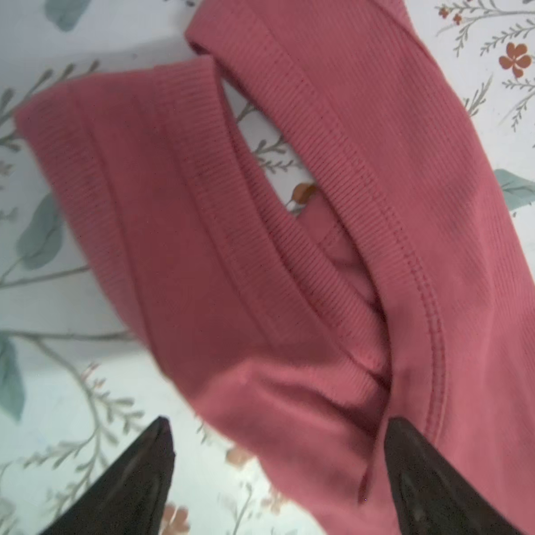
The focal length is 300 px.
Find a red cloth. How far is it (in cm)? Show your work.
Location: (367, 310)
Opposite edges: (184, 395), (511, 224)
Size in the image = sqrt((511 - 184)^2 + (395 - 224)^2) = 369 px
Actual size: about 14.9 cm
Depth = focal length * actual size / size in the image = 300 * 14.9 / 369 = 12.1 cm
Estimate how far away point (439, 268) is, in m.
0.12
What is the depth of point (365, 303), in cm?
12.2
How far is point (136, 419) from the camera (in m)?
0.12
